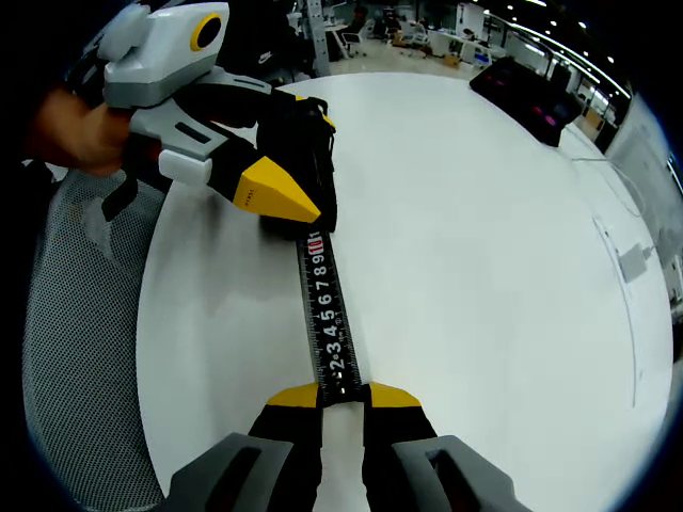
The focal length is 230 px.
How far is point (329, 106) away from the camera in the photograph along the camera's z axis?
0.841 feet

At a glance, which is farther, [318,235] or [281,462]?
[318,235]

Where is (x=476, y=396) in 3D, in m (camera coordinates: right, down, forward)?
(0.087, 0.081, 0.114)

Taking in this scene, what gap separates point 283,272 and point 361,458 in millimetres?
139

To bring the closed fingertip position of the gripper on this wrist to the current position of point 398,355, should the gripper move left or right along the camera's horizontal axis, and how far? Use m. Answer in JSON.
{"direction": "right", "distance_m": 0.030}

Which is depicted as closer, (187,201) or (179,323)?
(179,323)

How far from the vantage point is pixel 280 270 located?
0.533 feet

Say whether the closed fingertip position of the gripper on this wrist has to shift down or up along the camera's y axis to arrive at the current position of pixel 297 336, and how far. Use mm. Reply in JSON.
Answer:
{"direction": "up", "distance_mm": 20}

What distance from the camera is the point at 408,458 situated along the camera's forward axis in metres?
0.044

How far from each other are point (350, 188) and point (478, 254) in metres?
0.119

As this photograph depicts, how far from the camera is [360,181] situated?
188 mm

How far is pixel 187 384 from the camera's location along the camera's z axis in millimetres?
131

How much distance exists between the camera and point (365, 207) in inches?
6.94

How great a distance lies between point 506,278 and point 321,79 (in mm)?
448

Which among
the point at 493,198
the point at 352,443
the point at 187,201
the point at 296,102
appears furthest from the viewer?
the point at 187,201

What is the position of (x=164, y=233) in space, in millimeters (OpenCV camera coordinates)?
(-204, -46, 197)

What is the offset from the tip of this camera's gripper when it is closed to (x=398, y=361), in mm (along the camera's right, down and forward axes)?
(30, -7, 4)

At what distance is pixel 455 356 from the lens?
12.6 centimetres

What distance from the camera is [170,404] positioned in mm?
123

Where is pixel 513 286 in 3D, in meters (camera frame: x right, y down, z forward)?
(0.132, 0.010, 0.139)

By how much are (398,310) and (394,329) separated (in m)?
0.012

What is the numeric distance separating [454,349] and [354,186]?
0.495ft

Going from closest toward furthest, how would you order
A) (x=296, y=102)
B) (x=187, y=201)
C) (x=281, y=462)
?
1. (x=281, y=462)
2. (x=296, y=102)
3. (x=187, y=201)

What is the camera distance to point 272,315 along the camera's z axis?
149 mm

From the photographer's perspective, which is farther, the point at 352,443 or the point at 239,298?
the point at 239,298

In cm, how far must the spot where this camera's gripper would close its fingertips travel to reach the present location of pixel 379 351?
2.4

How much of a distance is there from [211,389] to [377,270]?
15.0 cm
